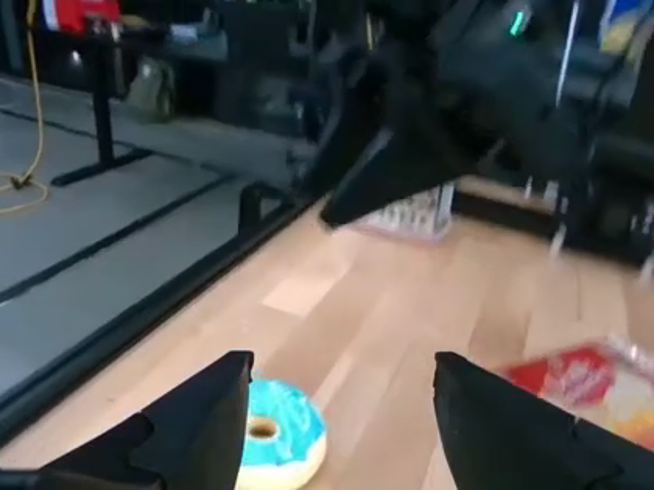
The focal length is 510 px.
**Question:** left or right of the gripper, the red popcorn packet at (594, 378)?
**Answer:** Confirmed: right.

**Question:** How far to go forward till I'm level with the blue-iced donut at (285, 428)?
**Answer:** Roughly 17.0 centimeters.

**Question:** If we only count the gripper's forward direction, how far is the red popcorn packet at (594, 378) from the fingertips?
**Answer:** Around 26.2 centimeters to go.

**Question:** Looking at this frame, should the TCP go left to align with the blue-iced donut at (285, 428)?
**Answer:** Yes

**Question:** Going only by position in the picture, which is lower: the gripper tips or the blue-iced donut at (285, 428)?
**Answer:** The blue-iced donut at (285, 428) is lower in the picture.

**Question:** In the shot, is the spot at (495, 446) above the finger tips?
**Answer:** No.

